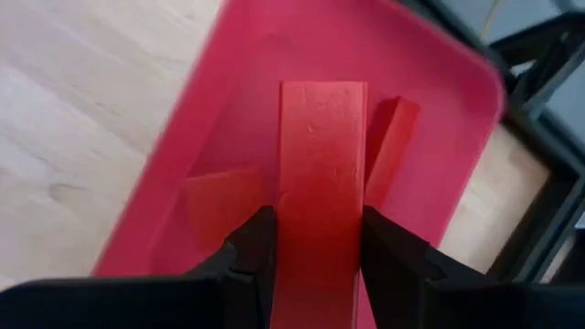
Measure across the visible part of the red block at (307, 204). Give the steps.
Real size ≈ 2.6 cm
Endpoints: (277, 203), (362, 206)
Size in pixels = √((362 - 277)² + (206 - 203)²) = 85 px
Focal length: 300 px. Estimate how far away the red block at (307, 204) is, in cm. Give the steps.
Depth = focal length · real size / size in pixels = 300 · 2.6 / 85 = 9.2 cm
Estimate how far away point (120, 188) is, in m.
0.168
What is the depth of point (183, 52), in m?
0.170
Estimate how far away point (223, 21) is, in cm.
17.3
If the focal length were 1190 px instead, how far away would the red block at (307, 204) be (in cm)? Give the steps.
Depth = focal length · real size / size in pixels = 1190 · 2.6 / 85 = 36.4 cm
